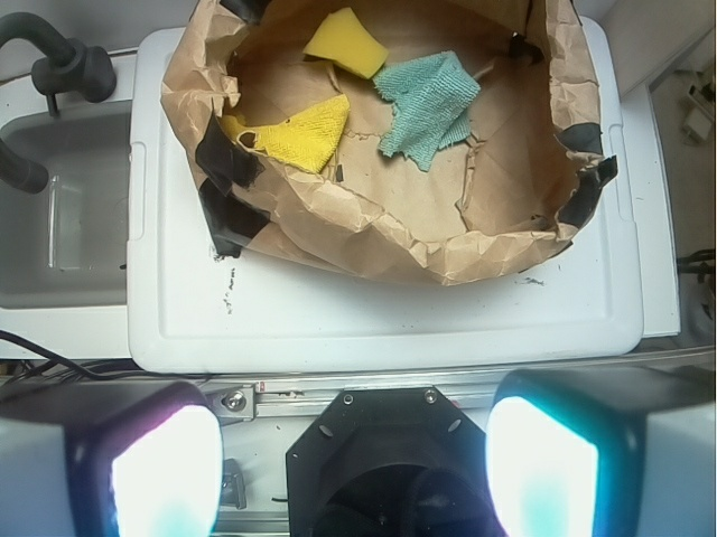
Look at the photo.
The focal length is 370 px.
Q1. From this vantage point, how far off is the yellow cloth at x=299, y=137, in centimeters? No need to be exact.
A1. 27 centimeters

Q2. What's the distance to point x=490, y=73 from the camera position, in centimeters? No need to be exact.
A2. 28 centimeters

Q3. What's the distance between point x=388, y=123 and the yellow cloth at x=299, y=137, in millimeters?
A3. 70 millimeters

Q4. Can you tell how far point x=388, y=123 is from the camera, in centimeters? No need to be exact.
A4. 29 centimeters

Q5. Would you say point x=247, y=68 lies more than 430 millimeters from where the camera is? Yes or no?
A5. No

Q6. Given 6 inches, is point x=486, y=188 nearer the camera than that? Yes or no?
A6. No

